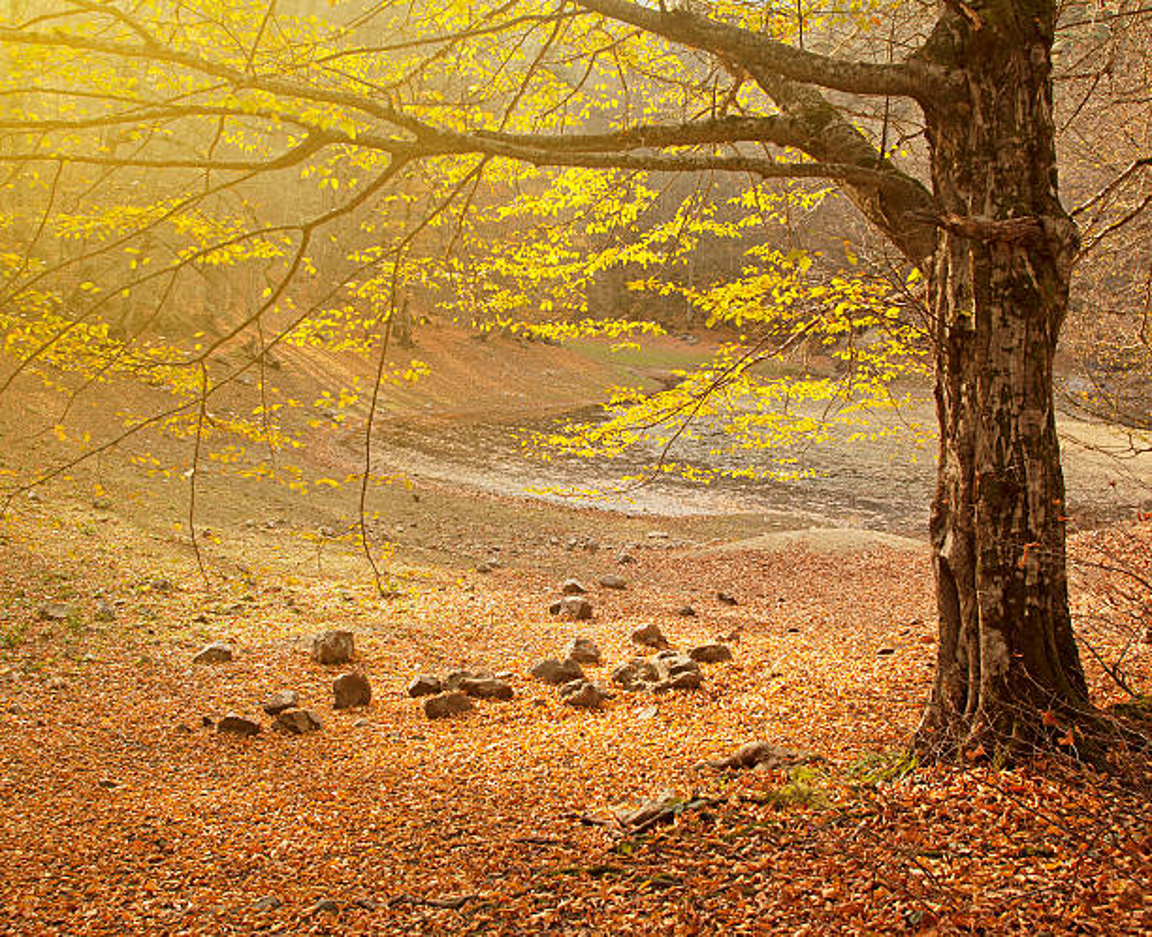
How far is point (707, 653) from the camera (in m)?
6.680
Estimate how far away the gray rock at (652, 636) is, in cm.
748.0
